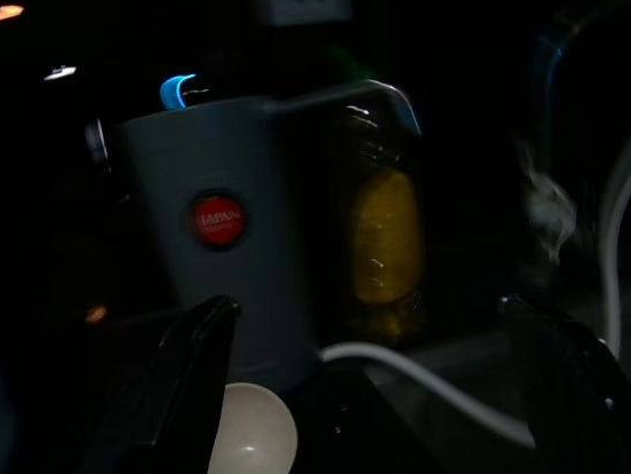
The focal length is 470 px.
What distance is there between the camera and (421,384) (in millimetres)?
431

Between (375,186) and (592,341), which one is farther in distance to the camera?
(375,186)

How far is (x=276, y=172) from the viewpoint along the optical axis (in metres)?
0.36

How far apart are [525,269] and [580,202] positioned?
4.19 inches

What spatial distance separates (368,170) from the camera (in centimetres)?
44.9

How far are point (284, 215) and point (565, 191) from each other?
33.1 centimetres

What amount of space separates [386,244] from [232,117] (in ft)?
0.69

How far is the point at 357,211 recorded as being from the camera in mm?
465

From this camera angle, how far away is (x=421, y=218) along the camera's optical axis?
47.7cm

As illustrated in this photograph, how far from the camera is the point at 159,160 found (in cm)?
34.1

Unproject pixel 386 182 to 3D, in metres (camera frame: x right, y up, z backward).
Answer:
(0.070, 0.054, -0.460)

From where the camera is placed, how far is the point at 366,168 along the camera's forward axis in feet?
1.47

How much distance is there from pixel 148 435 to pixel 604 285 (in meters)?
0.56

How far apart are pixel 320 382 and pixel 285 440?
0.12m

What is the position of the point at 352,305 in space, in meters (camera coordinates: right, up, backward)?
(0.039, -0.072, -0.493)

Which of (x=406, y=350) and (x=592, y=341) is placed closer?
(x=592, y=341)

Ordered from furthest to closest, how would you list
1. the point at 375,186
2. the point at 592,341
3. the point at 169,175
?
the point at 375,186 → the point at 169,175 → the point at 592,341

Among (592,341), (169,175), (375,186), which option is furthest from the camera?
(375,186)

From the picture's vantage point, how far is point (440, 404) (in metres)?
0.42

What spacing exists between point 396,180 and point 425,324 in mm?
158

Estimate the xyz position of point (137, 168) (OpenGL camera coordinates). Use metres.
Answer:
(-0.136, 0.052, -0.358)

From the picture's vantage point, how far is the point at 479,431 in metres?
0.44

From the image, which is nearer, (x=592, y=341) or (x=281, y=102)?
(x=592, y=341)
